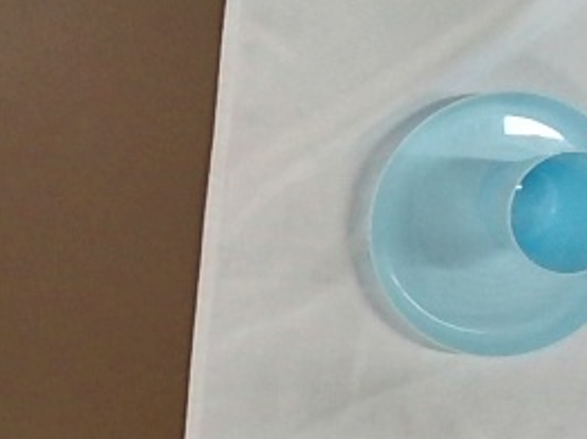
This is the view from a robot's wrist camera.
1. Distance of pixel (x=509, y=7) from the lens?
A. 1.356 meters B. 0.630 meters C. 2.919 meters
B
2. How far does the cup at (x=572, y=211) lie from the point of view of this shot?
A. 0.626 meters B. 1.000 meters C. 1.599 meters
A
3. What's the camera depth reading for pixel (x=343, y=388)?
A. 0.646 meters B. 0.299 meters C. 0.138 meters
A
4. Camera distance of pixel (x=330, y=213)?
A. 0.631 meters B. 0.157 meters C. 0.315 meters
A
